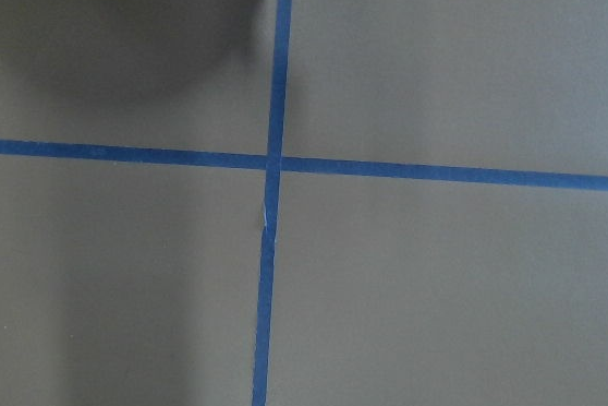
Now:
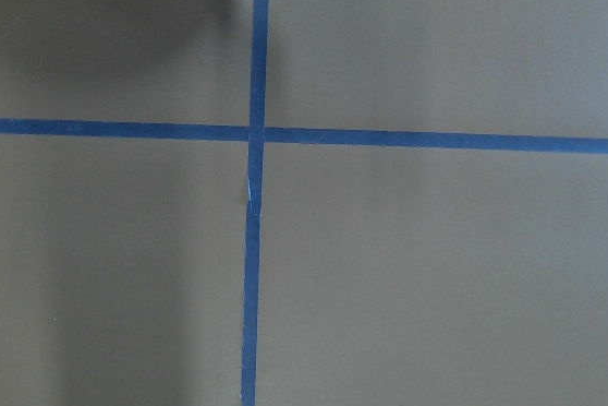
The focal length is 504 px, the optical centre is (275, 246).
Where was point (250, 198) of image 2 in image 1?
[265, 224]
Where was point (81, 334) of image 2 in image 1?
[97, 352]
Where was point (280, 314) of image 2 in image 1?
[292, 338]
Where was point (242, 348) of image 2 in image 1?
[254, 370]
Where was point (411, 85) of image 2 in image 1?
[423, 120]
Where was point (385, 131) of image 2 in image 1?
[397, 164]
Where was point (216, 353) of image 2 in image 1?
[228, 373]
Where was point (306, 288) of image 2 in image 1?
[318, 313]
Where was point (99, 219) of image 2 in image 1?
[119, 241]
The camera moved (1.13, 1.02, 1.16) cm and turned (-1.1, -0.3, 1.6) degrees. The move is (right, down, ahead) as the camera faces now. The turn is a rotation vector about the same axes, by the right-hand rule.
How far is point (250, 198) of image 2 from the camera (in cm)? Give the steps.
In image 1: (265, 224)
Lens distortion: small
With the camera's turn undone = (265, 224) rotated by (1.1, 0.3, -1.6) degrees = (267, 215)
Disparity in x = 267 - 250 = 17 px
Pixels from centre = 267 - 275 = -8 px
Depth = (focal length · move right - pixels from centre · move ahead) / disparity = (504 · 1.13 - (-8) · 1.16) / 17 = (569.52 - (-9.28)) / 17 = 578.8 / 17 = 34.0 cm
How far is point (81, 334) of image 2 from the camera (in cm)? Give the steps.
In image 1: (97, 352)
Lens distortion: small
With the camera's turn undone = (97, 352) rotated by (1.1, 0.3, -1.6) degrees = (104, 347)
Disparity in x = 104 - 81 = 23 px
Pixels from centre = 104 - 275 = -171 px
Depth = (focal length · move right - pixels from centre · move ahead) / disparity = (504 · 1.13 - (-171) · 1.16) / 23 = (569.52 - (-198.36)) / 23 = 767.88 / 23 = 33.4 cm
